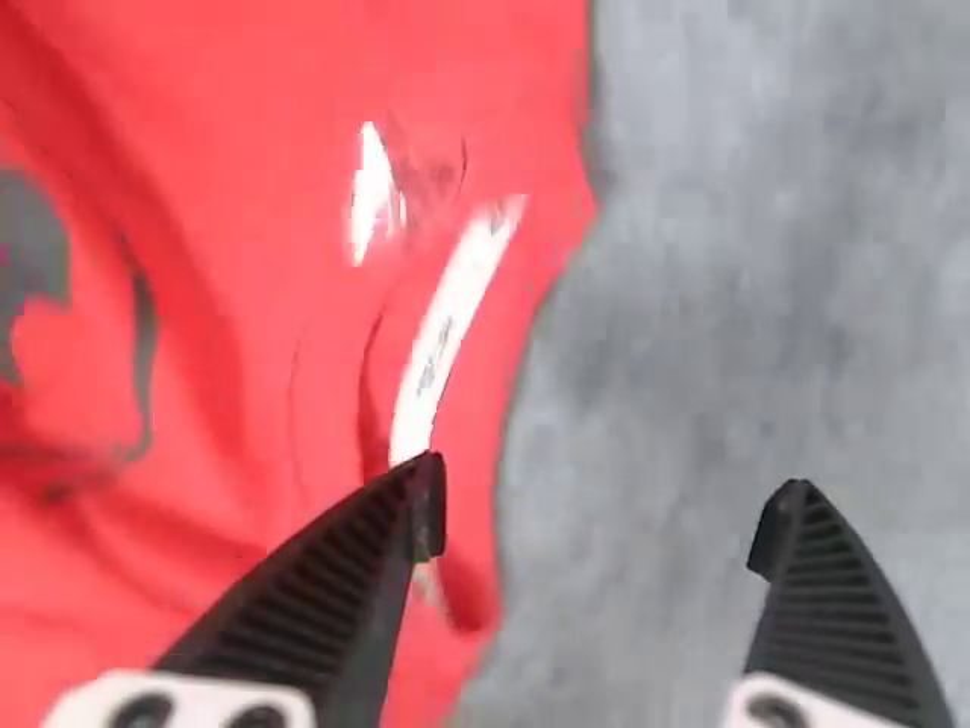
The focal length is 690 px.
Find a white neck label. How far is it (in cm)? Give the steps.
Position in the image: (447, 326)
Edge pixels: (425, 317), (466, 333)
Size in pixels = √((466 − 425)² + (333 − 317)²) = 44 px
Actual size ≈ 1.2 cm
Distance = focal length × actual size ÷ size in pixels = 690 × 1.2 ÷ 44 = 18.8 cm
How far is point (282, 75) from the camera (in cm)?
17.2
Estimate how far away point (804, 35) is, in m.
0.176
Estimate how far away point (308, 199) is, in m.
0.180
